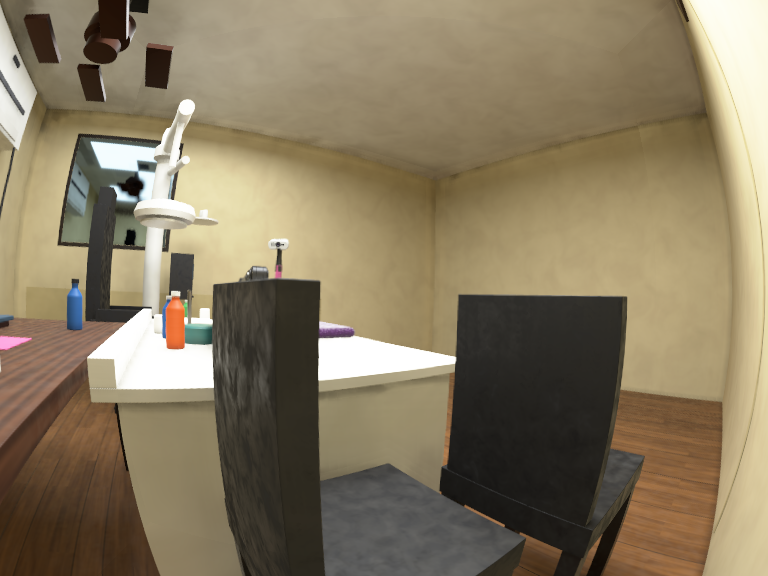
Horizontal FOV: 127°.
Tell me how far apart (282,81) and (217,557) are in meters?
3.469

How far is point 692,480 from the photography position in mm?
1116

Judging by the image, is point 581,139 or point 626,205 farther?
point 581,139

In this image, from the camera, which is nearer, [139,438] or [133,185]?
[139,438]

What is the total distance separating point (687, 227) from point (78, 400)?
579.3 cm

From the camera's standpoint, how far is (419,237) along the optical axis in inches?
213.42

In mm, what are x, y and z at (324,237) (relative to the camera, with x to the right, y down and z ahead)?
(-779, -662, 4459)

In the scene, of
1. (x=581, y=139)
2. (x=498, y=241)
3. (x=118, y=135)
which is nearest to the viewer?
(x=118, y=135)

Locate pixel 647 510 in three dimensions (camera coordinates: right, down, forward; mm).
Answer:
(1200, 1013, 1018)

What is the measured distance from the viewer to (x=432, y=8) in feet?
6.053

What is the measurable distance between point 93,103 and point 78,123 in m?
0.316

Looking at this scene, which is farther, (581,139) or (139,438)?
(581,139)

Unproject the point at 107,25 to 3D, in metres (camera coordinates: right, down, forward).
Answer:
(-1.565, -1.486, 1.095)

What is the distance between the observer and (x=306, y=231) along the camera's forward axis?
4.308m

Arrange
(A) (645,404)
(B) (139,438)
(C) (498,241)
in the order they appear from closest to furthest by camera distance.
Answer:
(B) (139,438) < (A) (645,404) < (C) (498,241)

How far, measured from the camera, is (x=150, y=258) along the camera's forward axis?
8.674 feet

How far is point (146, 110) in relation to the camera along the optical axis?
2920 mm

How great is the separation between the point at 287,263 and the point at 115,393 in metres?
3.749

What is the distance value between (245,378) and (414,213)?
5.209 m

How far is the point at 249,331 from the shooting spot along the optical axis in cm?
33.8

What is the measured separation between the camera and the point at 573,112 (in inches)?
116.78

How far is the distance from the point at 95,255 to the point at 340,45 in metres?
2.485

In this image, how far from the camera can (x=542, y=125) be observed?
3.375 m
